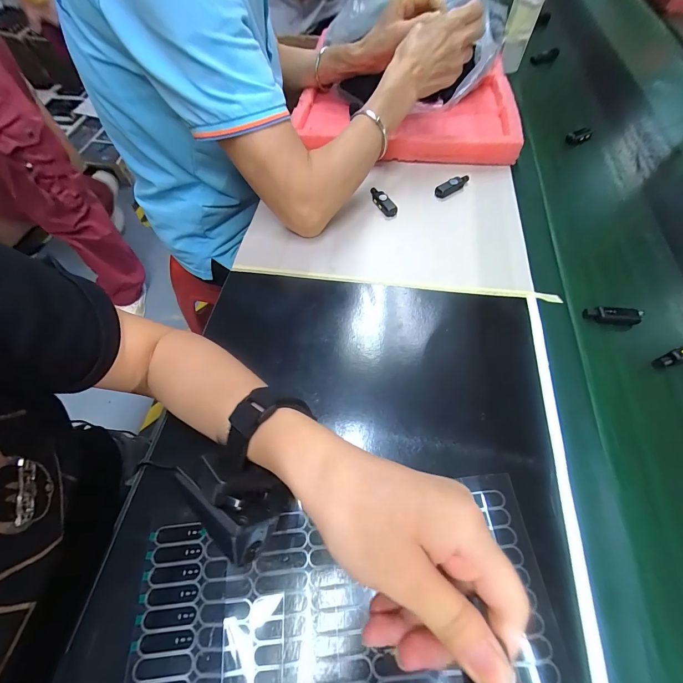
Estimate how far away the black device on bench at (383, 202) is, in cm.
45.1
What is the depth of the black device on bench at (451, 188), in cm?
46.4
